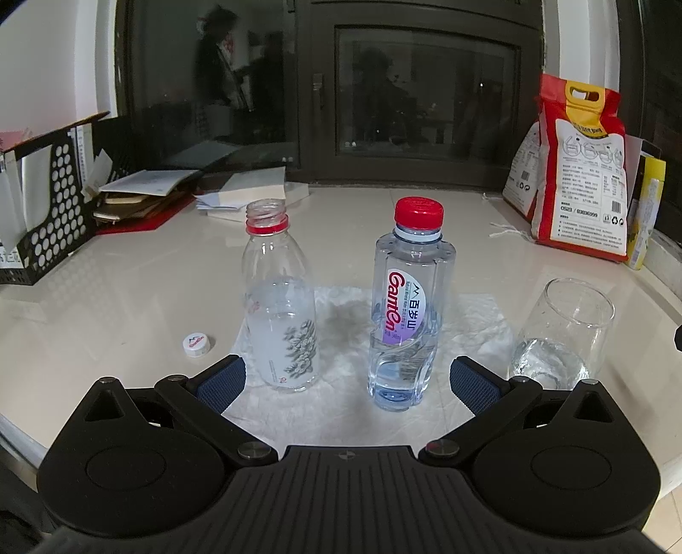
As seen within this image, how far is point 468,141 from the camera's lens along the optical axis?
83.7 cm

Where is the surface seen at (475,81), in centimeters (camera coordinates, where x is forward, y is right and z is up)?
(73.6, 36.1, 57.4)

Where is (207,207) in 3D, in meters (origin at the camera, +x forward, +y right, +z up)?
(0.690, -0.336, 0.174)

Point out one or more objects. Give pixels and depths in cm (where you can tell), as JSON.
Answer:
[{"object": "capped bottle", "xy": [405, 301], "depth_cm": 20.6}, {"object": "black perforated rack", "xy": [51, 213]}, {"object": "dark window", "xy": [426, 94]}, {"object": "small white cap", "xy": [196, 344], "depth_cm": 32.4}, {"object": "crumpled white paper towel", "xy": [478, 327], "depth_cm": 36.9}, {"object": "pale glossy table", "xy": [128, 289], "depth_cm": 44.1}]

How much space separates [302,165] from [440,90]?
1.507 feet

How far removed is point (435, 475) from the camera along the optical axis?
0.052m

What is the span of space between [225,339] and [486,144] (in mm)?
879

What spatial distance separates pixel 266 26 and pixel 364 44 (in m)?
0.291

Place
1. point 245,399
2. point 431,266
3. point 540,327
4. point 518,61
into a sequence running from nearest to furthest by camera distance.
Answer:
point 431,266
point 540,327
point 245,399
point 518,61

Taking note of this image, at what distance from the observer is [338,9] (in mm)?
632

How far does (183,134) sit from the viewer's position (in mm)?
857

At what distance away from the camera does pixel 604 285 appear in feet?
1.453

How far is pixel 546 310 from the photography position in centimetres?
21.3

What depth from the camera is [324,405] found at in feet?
0.909

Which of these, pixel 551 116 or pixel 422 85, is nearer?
pixel 551 116

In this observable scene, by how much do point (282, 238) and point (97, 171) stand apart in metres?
0.804

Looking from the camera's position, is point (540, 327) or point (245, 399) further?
point (245, 399)

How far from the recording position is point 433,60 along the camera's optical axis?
0.715m
